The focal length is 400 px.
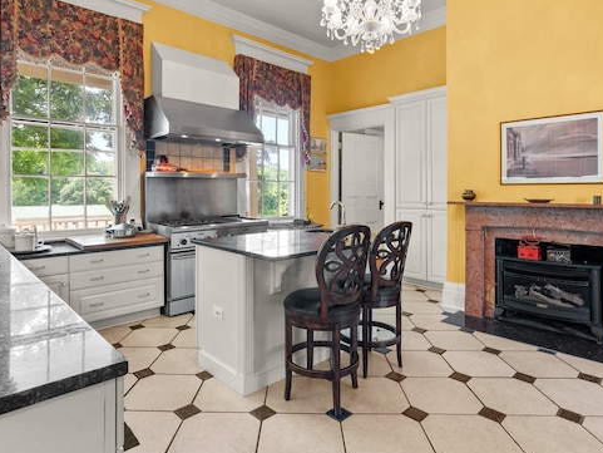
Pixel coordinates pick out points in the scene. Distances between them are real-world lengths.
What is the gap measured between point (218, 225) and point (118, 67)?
1866mm

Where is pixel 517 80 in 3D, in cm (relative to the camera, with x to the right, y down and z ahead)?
(199, -134, 371)

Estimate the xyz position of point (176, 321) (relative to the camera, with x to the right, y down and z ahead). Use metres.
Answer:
(-1.18, 0.90, 3.80)

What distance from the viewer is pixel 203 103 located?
441cm

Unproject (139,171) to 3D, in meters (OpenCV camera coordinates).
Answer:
(-1.72, -0.59, 4.23)

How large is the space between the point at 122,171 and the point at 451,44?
3658 mm

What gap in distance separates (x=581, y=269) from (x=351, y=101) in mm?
3842

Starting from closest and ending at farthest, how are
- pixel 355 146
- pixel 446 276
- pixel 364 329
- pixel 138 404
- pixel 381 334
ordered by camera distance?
pixel 138 404 → pixel 364 329 → pixel 381 334 → pixel 446 276 → pixel 355 146

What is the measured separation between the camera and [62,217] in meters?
3.86

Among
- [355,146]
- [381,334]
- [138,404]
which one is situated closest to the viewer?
[138,404]

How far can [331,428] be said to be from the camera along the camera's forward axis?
212 cm

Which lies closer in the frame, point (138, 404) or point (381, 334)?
point (138, 404)

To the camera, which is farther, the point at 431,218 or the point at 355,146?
the point at 355,146

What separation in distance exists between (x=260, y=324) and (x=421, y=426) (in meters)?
1.06

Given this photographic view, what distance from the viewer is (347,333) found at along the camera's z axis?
3.33 metres

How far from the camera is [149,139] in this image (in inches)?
166

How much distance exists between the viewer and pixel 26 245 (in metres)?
3.18

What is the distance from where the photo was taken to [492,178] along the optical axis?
3.91 metres

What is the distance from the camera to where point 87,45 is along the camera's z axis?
3.75 metres

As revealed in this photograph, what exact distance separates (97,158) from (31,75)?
902mm

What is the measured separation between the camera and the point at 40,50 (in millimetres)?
3486

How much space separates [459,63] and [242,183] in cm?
282

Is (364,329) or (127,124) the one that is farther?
(127,124)
